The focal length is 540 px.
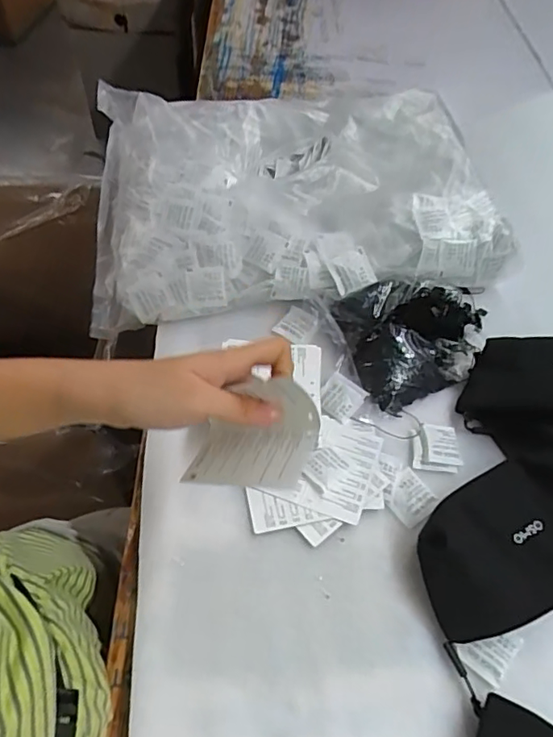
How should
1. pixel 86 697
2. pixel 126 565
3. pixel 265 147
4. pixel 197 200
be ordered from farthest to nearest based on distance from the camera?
pixel 265 147 > pixel 197 200 > pixel 126 565 > pixel 86 697

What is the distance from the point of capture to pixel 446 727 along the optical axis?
1.211 ft

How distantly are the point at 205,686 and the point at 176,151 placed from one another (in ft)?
1.719

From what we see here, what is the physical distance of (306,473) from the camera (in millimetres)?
467

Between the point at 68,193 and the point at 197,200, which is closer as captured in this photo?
the point at 197,200

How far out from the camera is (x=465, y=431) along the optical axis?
1.700 ft

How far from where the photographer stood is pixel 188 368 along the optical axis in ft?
1.056

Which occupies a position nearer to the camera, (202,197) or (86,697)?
(86,697)

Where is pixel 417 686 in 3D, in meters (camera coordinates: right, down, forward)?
(0.100, 0.226, 0.383)

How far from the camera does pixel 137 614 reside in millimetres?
398

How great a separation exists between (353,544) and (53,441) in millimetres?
413

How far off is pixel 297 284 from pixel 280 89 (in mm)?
530

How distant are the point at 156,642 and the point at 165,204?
1.380 feet

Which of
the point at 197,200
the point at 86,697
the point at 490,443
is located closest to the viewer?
the point at 86,697

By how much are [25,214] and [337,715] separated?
2.973 feet

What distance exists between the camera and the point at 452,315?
1.767 feet

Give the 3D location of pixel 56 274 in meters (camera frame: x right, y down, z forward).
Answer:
(-0.410, -0.175, 1.009)

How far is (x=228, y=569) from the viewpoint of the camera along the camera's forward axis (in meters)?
0.421

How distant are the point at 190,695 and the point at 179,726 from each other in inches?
0.73

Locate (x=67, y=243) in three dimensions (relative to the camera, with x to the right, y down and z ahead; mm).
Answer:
(-378, -225, 976)

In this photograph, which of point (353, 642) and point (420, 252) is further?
point (420, 252)

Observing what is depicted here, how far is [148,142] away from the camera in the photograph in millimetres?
636

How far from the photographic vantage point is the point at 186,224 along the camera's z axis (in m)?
0.568
